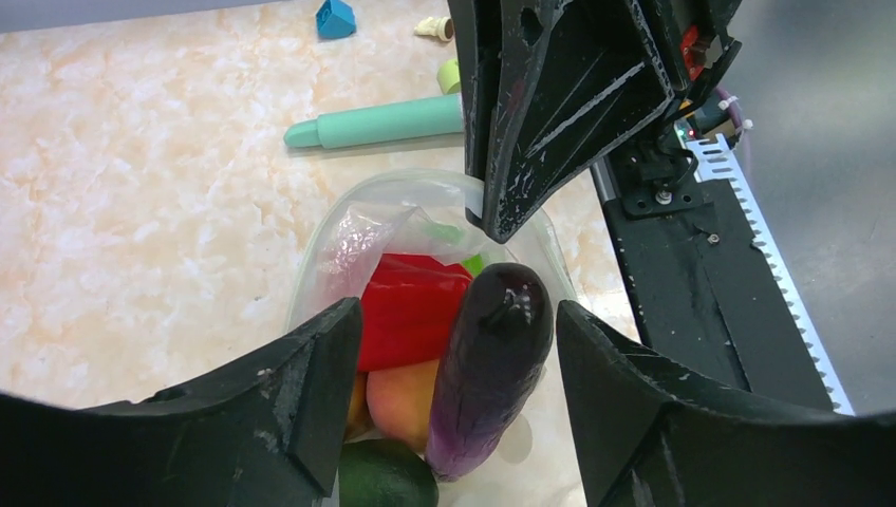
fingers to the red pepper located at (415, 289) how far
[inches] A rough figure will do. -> 4 inches, roughly.
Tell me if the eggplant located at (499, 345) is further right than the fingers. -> Yes.
